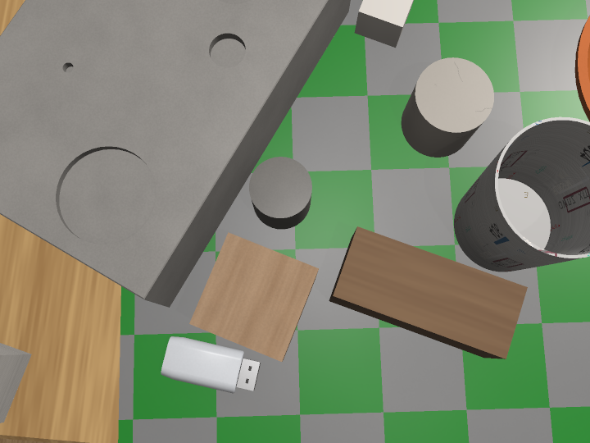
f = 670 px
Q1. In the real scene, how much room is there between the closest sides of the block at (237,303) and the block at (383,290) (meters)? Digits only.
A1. 0.010

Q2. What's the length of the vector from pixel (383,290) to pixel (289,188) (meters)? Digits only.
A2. 0.065

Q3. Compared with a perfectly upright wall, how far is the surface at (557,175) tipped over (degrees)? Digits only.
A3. 3

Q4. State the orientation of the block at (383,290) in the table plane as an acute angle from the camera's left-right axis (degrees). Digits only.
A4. 20

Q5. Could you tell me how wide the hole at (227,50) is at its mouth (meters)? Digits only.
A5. 0.017

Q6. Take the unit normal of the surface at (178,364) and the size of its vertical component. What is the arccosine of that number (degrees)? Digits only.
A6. 1

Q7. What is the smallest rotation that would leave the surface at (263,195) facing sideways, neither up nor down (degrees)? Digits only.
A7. 90

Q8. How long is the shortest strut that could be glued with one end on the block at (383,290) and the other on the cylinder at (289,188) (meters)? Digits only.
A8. 0.026

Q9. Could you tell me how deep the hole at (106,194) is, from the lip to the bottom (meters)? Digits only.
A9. 0.004

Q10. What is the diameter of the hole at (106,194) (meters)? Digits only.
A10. 0.044

